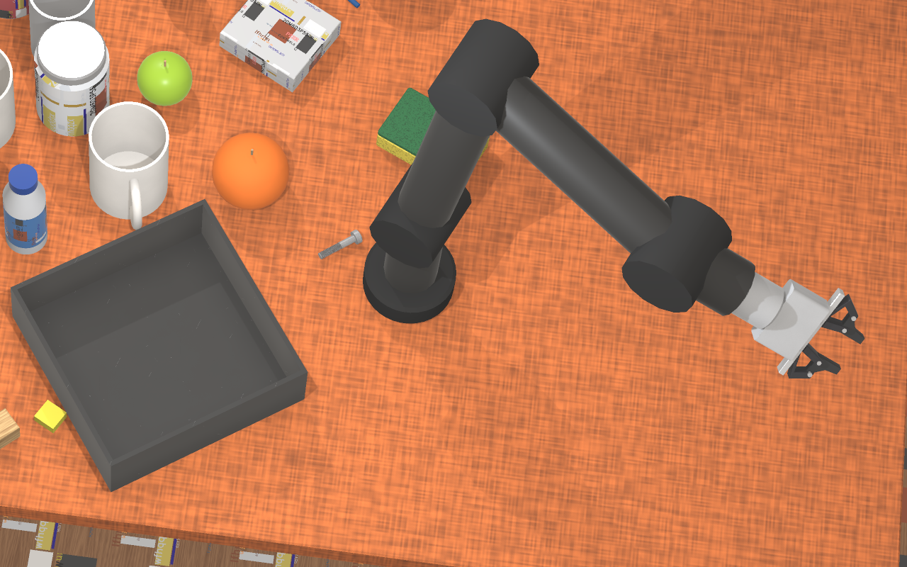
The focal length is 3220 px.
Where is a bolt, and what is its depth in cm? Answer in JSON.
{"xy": [342, 244], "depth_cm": 346.7}
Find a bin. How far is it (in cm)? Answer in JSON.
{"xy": [158, 344], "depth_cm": 340.4}
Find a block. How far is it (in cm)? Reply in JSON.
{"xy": [50, 416], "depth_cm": 334.7}
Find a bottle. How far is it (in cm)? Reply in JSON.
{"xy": [25, 210], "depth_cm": 335.2}
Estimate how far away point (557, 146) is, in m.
3.000
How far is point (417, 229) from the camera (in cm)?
327.3
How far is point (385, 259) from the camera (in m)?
3.409
